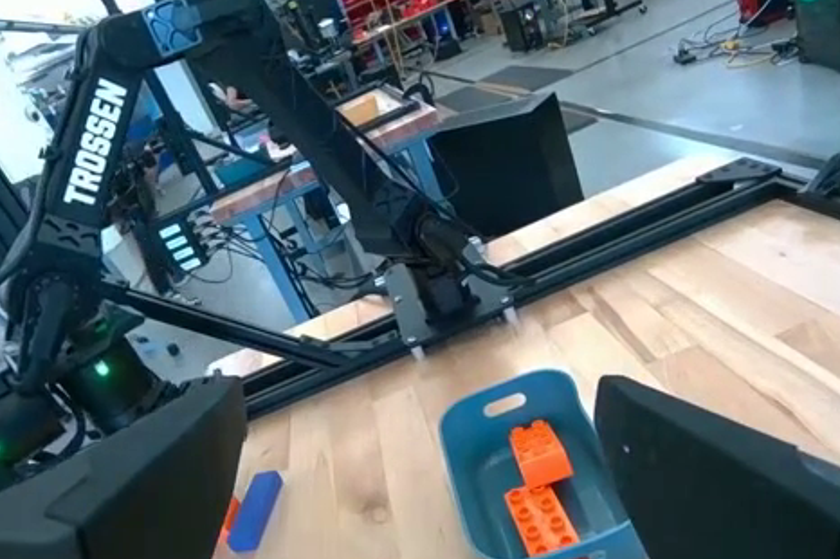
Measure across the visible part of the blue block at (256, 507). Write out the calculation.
Physical span ≈ 7.5 cm
Edge pixels: (238, 553), (272, 471)
Span in pixels = √((272 - 238)² + (553 - 471)²) = 89 px
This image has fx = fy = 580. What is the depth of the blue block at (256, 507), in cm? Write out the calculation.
Distance = focal length × physical span / span in pixels = 580 × 7.5 / 89 = 48.9 cm
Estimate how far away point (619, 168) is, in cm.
288.3
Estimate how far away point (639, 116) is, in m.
3.387
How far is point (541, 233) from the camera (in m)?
0.742
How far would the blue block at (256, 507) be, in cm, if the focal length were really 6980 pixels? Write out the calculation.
Distance = focal length × physical span / span in pixels = 6980 × 7.5 / 89 = 588.2 cm
